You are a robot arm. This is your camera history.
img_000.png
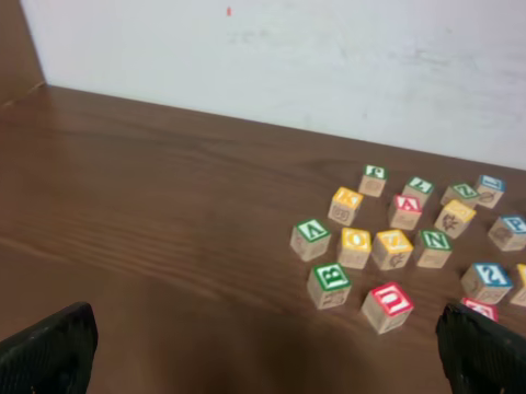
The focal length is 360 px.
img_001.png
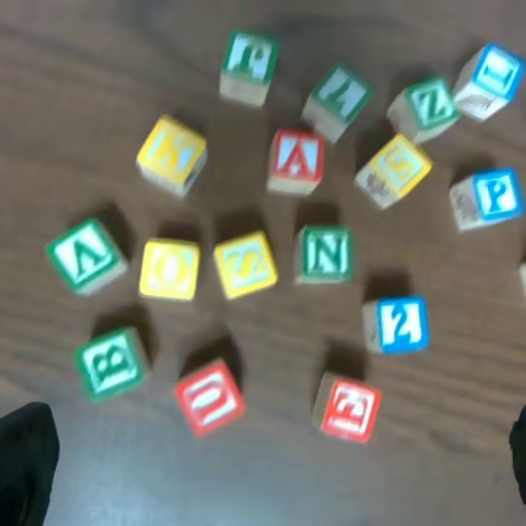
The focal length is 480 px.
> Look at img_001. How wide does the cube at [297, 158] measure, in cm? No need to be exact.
It's about 3 cm across.
